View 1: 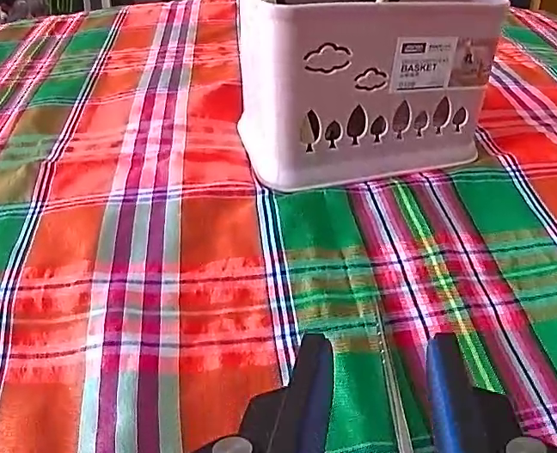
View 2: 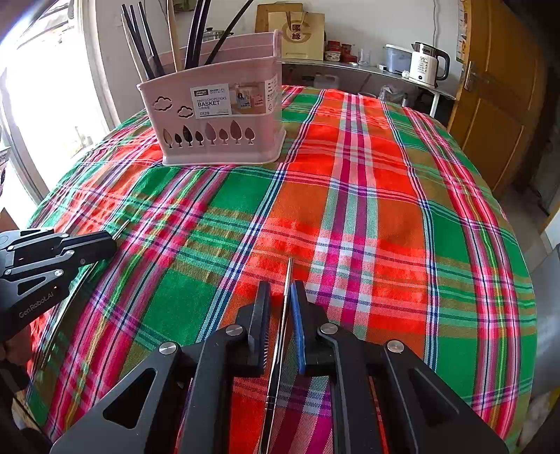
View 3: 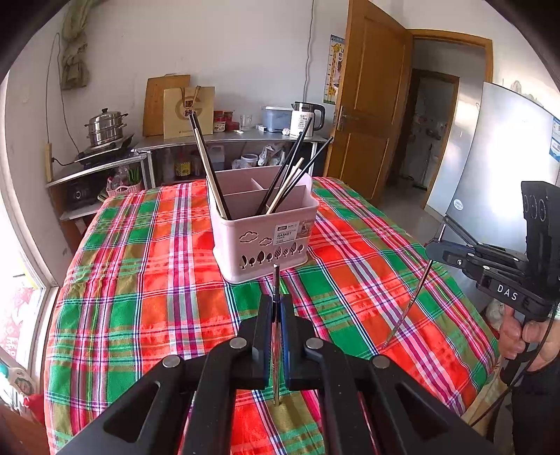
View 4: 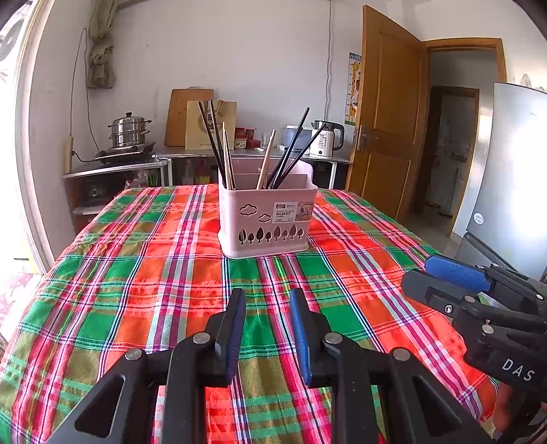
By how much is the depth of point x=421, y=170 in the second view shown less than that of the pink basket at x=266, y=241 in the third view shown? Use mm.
98 millimeters
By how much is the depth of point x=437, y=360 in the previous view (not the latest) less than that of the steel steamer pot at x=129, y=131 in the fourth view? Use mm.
881 millimeters
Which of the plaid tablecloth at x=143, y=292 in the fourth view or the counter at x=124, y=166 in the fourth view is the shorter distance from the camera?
the plaid tablecloth
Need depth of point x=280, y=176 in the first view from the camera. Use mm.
about 305 millimeters
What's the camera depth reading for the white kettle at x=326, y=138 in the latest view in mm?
about 1296 millimeters
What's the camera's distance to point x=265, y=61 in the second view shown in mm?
about 136 millimeters
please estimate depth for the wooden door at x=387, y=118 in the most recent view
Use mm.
about 1359 millimeters
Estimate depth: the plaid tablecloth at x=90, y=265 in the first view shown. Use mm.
about 255 millimeters
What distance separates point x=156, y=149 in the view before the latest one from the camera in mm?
about 1139 millimeters
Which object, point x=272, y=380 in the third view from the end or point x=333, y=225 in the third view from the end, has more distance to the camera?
point x=333, y=225 in the third view from the end
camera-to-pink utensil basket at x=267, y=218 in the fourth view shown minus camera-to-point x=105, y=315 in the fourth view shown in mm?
about 142 millimeters
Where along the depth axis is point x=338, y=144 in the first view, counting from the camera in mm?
about 301 millimeters
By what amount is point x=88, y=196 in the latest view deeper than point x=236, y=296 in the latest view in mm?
about 1013 millimeters
